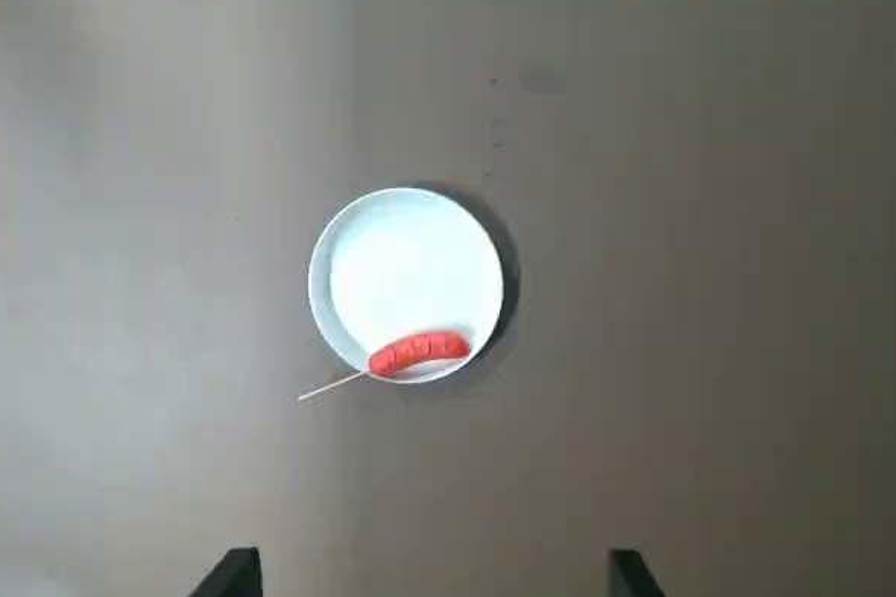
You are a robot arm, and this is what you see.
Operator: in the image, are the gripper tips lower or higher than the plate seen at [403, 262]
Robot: The gripper tips are lower in the image.
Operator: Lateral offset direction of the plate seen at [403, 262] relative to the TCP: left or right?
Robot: Left, as far as I can tell.
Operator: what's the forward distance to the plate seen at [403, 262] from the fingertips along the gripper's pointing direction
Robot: Roughly 42.5 cm ahead of the tips.
